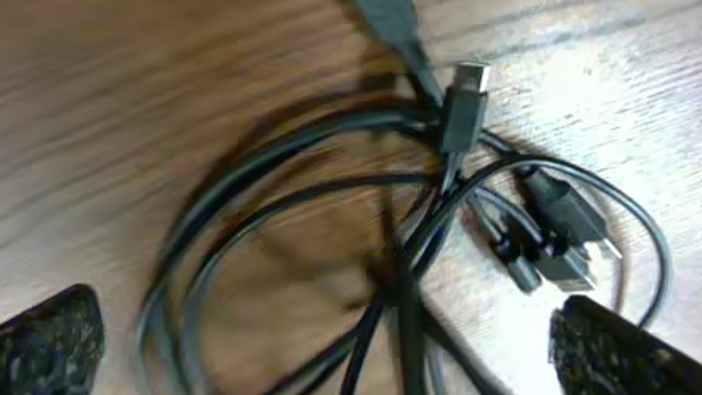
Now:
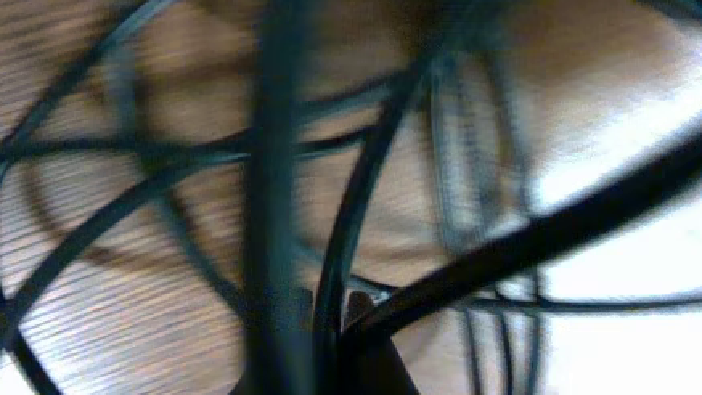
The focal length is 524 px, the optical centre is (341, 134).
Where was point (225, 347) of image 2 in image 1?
out of view
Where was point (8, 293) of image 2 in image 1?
out of view
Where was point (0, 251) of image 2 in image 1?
out of view
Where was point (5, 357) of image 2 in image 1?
out of view
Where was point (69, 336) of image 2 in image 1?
out of view
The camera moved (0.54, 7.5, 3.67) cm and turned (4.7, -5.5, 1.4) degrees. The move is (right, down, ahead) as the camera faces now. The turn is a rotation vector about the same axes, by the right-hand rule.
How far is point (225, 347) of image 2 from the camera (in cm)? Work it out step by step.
In image 1: out of view, so can't triangulate
Depth ≈ 12.8 cm
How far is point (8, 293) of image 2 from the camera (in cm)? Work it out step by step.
In image 1: out of view, so can't triangulate
Depth ≈ 11.4 cm
